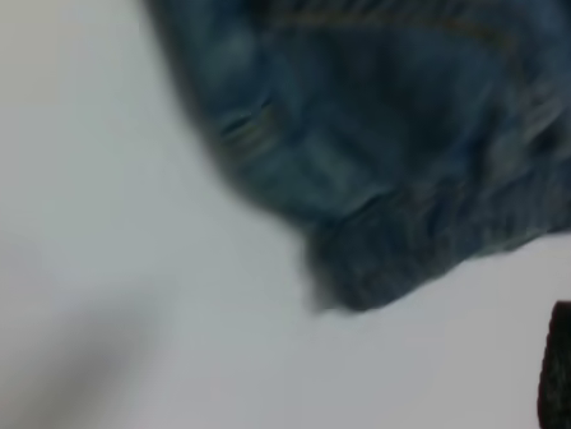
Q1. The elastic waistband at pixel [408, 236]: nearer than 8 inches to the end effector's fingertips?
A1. Yep

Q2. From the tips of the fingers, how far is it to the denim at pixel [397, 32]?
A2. 11.3 centimetres

